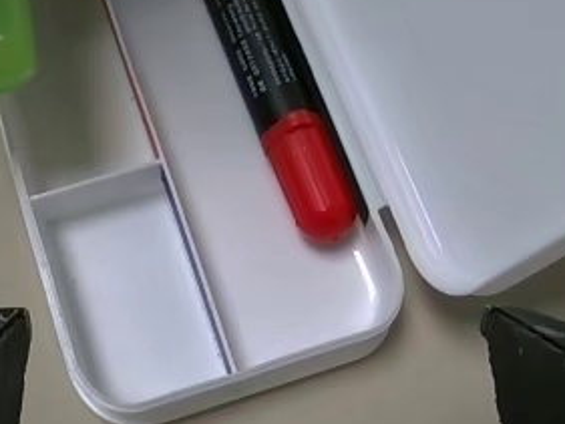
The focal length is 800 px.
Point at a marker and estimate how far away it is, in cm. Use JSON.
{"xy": [302, 151], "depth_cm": 20.9}
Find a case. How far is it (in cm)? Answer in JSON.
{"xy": [539, 59], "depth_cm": 17.0}
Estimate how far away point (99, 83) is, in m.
0.230
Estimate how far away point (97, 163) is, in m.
0.222
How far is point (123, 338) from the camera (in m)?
0.205
